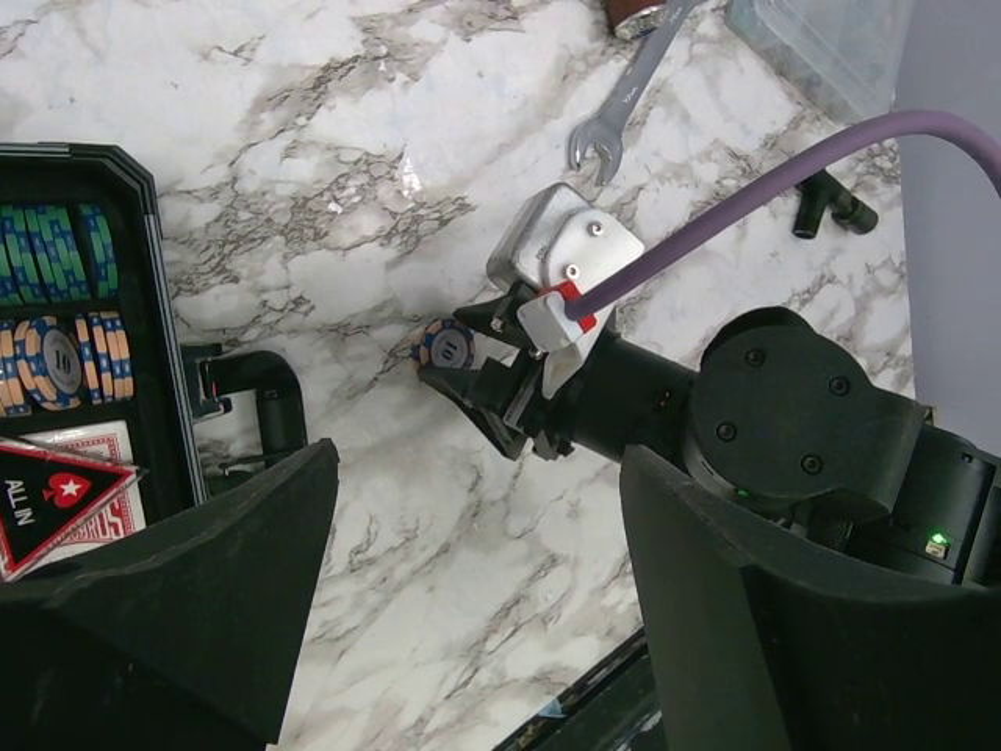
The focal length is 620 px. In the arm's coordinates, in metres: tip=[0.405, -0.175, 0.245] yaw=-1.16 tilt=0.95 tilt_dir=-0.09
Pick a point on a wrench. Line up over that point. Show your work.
Wrench: pixel (599, 133)
Spot straight below the gripper: (274, 394)
Error right in the image ≈ 0.228 m
Error up in the image ≈ 0.172 m
Image right, in the arm's axes = (cos(yaw), sin(yaw)) = (cos(-1.16), sin(-1.16)) = (0.399, -0.917)
Image up, in the arm's axes = (-sin(yaw), cos(yaw)) = (0.917, 0.399)
Move = error right × image right + error up × image up = 0.228 × (0.399, -0.917) + 0.172 × (0.917, 0.399) = (0.249, -0.140) m
Goal = tip + move = (0.405, -0.175) + (0.249, -0.140) = (0.654, -0.315) m
Length of the move = √(0.249² + (-0.140)²) = 0.286 m
Lined up before moving (within 0.02 m)? 0.286 ≥ 0.02, so no
